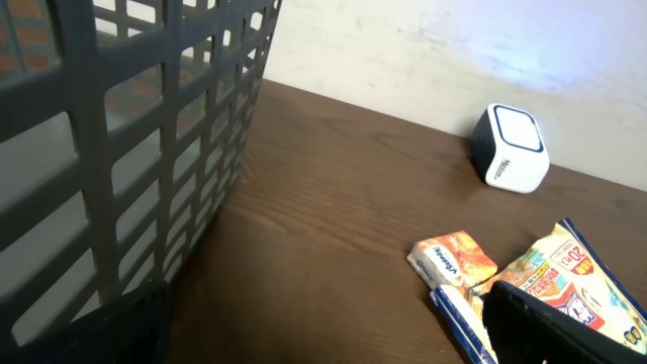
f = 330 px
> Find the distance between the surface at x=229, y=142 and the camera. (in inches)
Its depth is about 8.6 inches.
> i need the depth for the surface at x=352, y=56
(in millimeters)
Somewhere near 551 millimeters.
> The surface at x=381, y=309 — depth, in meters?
Close to 0.280 meters.
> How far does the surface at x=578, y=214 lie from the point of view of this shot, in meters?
Close to 0.493 meters.
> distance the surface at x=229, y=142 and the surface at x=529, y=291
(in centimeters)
Estimated: 28.7 centimeters.
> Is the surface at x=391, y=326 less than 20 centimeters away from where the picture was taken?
no
